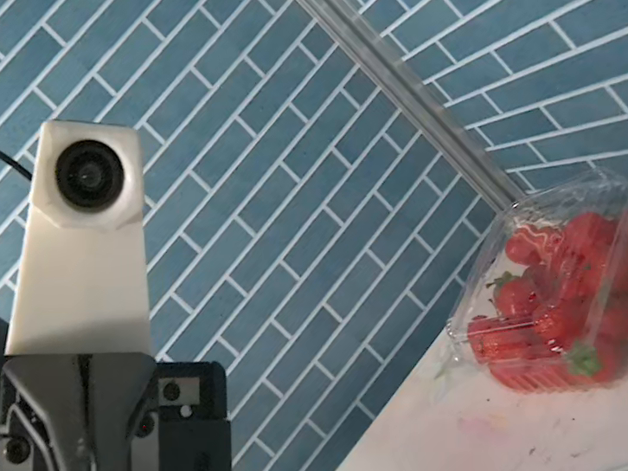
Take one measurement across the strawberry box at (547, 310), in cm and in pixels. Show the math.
Actual size ≈ 20.3 cm
Edge pixels: (527, 392), (582, 177)
Size in pixels = √((582 - 527)² + (392 - 177)²) = 222 px
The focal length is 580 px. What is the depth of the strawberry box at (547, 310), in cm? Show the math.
Distance from the camera = focal length · actual size / size in pixels = 580 · 20.3 / 222 = 53.0 cm
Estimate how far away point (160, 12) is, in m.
0.74
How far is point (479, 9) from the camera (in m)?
0.59
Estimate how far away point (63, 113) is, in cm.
72.1
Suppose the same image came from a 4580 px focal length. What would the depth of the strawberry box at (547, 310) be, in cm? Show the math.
Distance from the camera = focal length · actual size / size in pixels = 4580 · 20.3 / 222 = 418.8 cm
